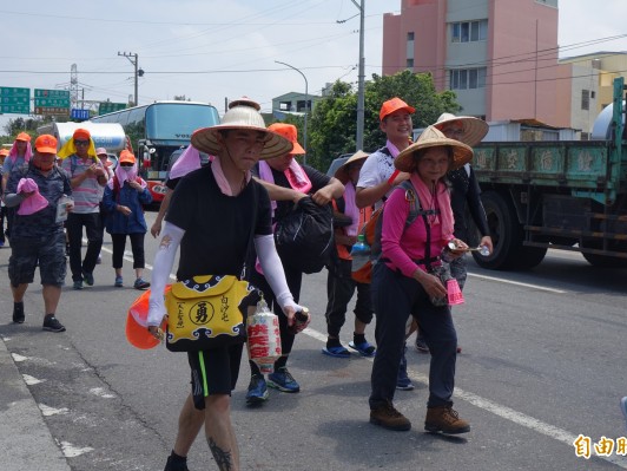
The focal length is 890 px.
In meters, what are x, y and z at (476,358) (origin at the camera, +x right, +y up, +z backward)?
(1.36, -1.02, -7.42)

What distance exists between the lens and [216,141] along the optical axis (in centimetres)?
414

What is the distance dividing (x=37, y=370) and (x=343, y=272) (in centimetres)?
251

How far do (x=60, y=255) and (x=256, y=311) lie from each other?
15.8ft

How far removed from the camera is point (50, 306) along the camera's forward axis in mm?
8401

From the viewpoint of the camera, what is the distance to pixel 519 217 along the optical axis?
13.3 m

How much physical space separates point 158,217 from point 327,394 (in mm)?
2196

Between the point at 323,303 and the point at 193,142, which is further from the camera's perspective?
the point at 323,303

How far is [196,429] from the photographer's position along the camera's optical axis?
4090mm

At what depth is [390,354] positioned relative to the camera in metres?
5.24

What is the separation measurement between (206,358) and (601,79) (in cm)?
6504

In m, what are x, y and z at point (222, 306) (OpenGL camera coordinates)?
(-0.39, -0.30, -3.84)

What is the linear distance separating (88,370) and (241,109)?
11.9 ft

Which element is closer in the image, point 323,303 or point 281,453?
point 281,453

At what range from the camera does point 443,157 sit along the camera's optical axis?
5.14 meters

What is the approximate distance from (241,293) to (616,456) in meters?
2.43

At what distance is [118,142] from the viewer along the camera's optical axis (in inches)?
1158

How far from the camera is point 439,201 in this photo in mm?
5186

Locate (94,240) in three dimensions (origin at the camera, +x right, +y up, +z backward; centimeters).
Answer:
(-280, -6, -1142)

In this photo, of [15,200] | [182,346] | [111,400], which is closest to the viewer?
[182,346]

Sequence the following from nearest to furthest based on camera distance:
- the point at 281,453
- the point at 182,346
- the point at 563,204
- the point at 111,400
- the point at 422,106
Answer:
the point at 182,346 < the point at 281,453 < the point at 111,400 < the point at 563,204 < the point at 422,106

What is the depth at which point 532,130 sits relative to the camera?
25.5 meters

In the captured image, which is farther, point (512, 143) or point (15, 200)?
point (512, 143)
